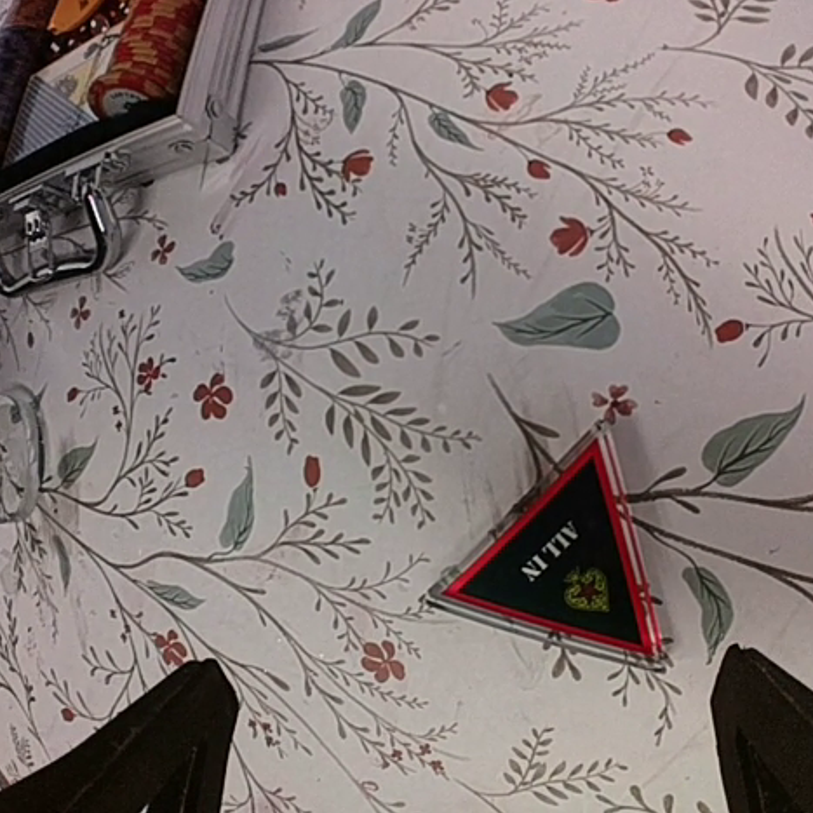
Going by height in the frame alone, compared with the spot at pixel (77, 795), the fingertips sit higher.
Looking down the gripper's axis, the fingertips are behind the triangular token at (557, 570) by 5.5 centimetres.
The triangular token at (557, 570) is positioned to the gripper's right.
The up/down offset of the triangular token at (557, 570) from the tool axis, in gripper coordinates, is 2.0 centimetres down.
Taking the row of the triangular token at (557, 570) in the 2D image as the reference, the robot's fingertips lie below it.
